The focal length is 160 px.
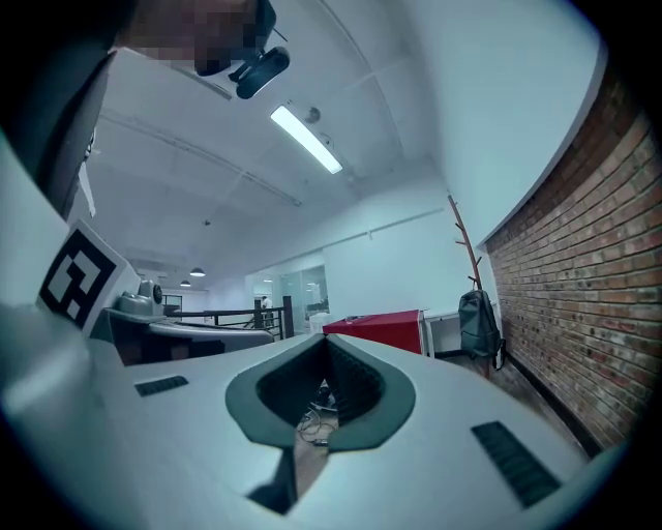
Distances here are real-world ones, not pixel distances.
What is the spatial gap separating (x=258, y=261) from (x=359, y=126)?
401.2 centimetres

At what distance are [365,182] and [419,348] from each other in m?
2.78

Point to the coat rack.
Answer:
(464,242)

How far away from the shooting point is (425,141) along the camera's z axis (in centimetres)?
186.2

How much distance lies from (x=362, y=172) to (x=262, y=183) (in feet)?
6.34

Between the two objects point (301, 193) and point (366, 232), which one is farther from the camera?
point (301, 193)

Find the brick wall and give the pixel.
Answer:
(579, 312)

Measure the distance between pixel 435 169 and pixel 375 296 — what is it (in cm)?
236.0

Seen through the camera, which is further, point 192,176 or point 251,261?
point 251,261

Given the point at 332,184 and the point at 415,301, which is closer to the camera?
the point at 415,301

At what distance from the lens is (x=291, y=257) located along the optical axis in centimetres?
362.4

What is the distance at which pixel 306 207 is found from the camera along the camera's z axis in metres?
3.54

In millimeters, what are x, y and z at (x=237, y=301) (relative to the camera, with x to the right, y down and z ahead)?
(-2912, 1342, 4594)

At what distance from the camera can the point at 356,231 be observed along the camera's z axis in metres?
2.79

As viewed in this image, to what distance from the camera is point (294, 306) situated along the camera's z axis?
3984 mm

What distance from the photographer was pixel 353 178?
254.1cm

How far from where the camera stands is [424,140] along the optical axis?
1.85m

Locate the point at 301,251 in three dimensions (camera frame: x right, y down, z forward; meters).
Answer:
(-0.576, -0.210, 3.466)

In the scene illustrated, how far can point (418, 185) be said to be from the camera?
7.299 ft
